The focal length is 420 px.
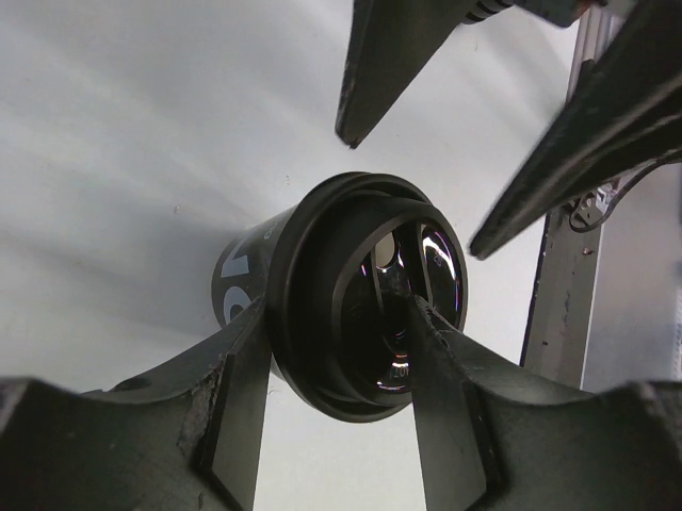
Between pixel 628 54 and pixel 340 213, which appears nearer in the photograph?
pixel 628 54

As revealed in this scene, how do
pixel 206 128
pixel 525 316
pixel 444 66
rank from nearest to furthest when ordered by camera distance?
1. pixel 206 128
2. pixel 444 66
3. pixel 525 316

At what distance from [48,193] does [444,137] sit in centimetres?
26.7

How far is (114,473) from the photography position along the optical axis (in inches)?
1.93

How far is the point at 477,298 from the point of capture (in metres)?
0.352

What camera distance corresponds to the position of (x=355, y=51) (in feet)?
0.454

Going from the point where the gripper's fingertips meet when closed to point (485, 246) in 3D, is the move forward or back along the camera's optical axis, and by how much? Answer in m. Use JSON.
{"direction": "back", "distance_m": 0.021}

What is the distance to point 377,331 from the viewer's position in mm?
139

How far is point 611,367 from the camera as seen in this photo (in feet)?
1.681

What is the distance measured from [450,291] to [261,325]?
0.243 ft

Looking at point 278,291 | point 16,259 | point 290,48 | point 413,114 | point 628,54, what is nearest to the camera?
point 628,54

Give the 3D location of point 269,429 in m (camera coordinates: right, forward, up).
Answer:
(-0.042, 0.229, -0.094)

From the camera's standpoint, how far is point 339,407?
0.461 ft

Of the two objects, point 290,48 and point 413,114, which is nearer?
point 290,48

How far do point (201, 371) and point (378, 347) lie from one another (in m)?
0.069

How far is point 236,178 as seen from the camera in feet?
0.733

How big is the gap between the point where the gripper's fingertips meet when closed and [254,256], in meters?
0.045

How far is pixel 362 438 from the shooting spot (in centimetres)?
26.9

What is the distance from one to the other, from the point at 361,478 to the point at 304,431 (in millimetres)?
59

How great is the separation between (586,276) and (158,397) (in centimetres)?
51.7

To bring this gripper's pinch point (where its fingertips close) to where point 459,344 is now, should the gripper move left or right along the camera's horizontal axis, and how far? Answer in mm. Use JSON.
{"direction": "right", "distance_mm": 29}

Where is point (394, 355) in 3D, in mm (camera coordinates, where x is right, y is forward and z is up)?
(17, 142, -33)

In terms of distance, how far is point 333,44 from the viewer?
0.874 feet

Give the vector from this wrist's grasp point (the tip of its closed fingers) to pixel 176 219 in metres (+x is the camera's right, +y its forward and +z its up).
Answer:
(-0.081, 0.054, 0.037)

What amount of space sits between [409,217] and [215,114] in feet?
0.440

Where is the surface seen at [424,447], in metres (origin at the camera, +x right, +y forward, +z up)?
(0.021, 0.110, -0.050)

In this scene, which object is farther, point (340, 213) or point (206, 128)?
point (206, 128)
